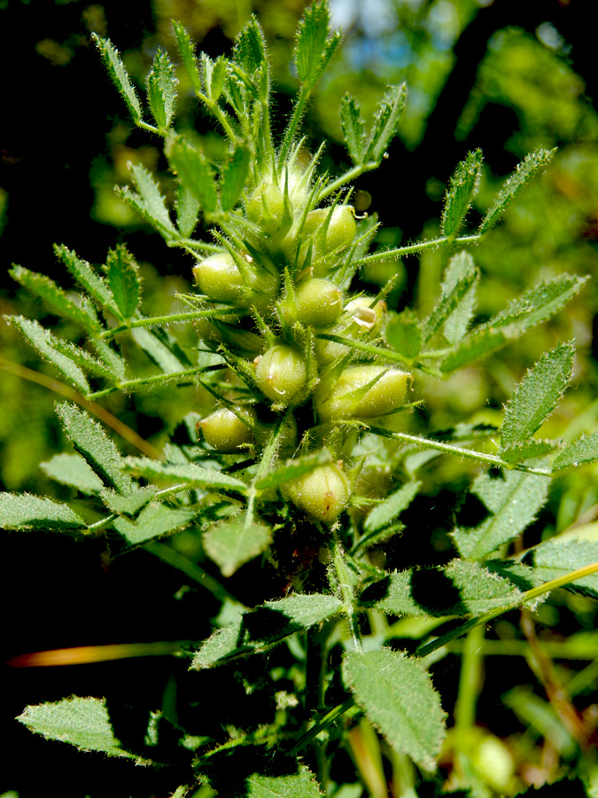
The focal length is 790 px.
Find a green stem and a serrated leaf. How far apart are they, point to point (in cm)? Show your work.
Green stem: pixel (416, 248), depth ~ 7.9 cm
Serrated leaf: pixel (441, 591), depth ~ 7.4 cm
Gap across the image ~ 3.3 cm
Depth gap = 7.9 - 7.4 = 0.5 cm
Total distance = sqrt(gap across the image**2 + depth gap**2) = sqrt(3.3**2 + 0.5**2) = 3.3 cm
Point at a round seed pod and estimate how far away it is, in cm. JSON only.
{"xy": [365, 402], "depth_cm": 8.2}
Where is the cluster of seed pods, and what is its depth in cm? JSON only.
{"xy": [291, 332], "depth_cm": 8.0}
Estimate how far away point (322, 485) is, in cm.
7.7
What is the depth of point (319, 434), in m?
0.084
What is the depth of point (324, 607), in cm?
7.6
